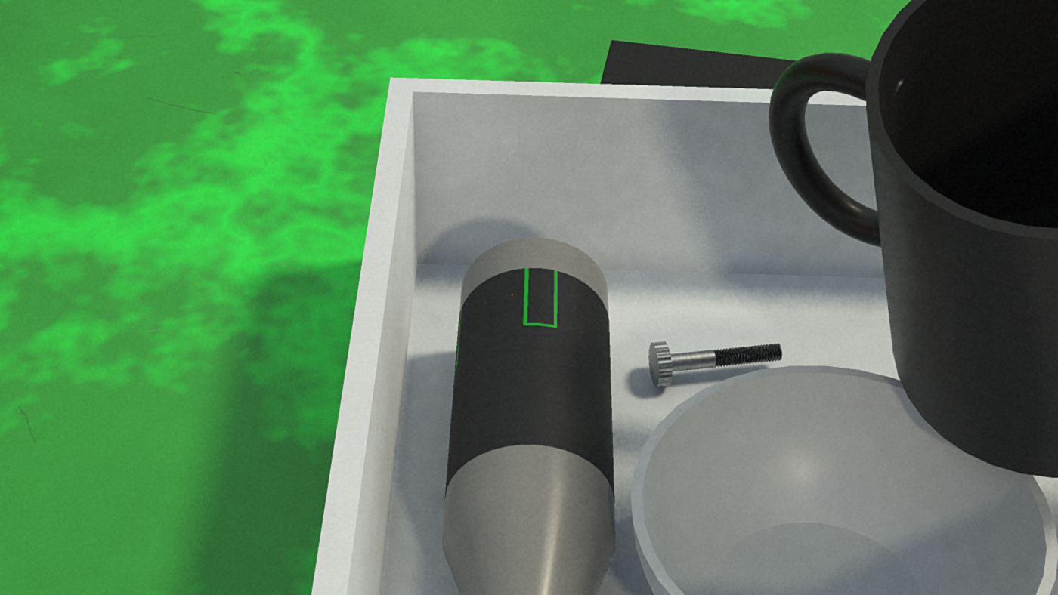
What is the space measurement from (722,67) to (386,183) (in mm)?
191

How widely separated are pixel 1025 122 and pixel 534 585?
0.613ft

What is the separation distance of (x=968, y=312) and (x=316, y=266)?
0.845ft

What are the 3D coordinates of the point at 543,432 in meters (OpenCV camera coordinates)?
(0.004, 0.037, 0.438)

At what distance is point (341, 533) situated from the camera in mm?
377

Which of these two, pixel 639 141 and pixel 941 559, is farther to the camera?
pixel 639 141

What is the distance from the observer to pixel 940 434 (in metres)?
0.448

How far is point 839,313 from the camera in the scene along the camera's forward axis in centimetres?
55.1

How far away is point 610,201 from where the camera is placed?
546 millimetres

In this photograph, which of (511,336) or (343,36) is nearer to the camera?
(511,336)

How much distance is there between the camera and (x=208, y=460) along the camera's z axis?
495 mm

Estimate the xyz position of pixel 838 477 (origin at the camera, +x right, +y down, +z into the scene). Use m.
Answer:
(0.091, 0.053, 0.474)

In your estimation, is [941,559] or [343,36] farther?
[343,36]

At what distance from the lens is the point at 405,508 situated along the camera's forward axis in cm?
47.9

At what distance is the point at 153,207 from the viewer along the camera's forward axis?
59.1cm

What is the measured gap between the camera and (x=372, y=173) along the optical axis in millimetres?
611

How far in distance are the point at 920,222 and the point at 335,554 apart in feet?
0.511
